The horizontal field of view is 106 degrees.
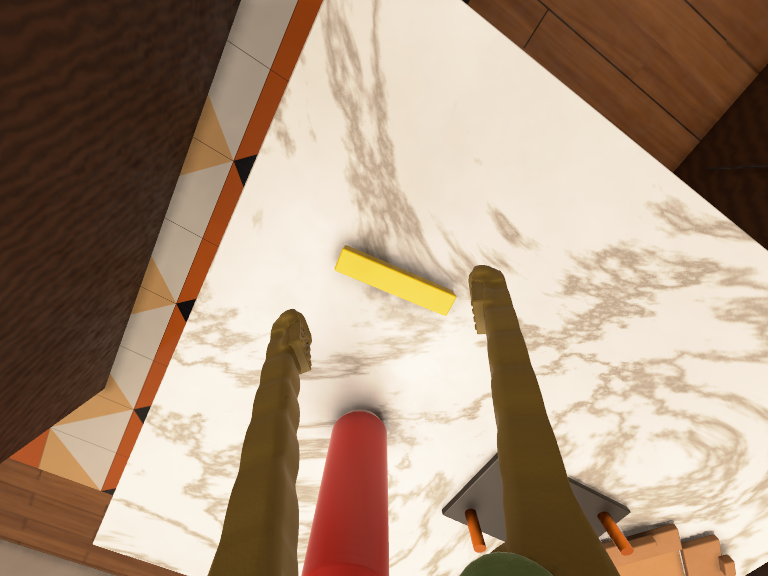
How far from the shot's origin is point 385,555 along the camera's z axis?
22.0 cm

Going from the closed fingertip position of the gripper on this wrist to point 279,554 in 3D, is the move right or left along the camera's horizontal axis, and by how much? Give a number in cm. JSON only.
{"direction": "left", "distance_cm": 2.2}

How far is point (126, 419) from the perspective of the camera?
4.673ft

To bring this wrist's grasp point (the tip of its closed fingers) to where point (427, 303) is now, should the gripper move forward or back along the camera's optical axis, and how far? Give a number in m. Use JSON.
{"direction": "forward", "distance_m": 0.110}

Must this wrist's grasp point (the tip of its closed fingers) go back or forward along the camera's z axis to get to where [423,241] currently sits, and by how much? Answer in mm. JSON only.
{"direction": "forward", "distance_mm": 108}

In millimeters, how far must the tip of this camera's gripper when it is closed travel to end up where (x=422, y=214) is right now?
132

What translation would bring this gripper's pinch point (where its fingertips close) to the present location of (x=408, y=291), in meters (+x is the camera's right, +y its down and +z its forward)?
(0.022, -0.007, 0.106)

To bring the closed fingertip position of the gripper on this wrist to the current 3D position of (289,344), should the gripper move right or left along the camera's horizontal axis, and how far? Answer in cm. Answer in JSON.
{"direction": "left", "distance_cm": 4.7}

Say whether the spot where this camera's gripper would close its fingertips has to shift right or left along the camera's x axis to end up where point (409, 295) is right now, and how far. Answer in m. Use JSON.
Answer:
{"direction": "right", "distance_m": 0.023}

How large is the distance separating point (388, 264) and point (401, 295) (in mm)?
33

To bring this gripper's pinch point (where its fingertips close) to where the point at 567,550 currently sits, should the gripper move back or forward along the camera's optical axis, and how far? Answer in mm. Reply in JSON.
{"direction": "back", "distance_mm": 129}

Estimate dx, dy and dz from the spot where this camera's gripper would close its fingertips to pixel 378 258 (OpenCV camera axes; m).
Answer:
(-0.007, -0.040, 0.113)

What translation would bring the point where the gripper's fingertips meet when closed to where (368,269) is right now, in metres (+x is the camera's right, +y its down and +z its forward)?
(-0.017, -0.028, 0.098)

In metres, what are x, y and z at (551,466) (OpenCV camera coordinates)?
(0.033, 0.035, 0.056)

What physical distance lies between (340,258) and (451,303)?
116 mm

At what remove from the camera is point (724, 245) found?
0.283 meters

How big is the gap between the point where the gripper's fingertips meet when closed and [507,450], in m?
0.117

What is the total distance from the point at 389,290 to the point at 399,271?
2.1 centimetres

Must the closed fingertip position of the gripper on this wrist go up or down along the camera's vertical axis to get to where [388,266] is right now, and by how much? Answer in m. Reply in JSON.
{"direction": "up", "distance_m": 0.031}

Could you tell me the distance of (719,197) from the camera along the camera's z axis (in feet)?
2.885
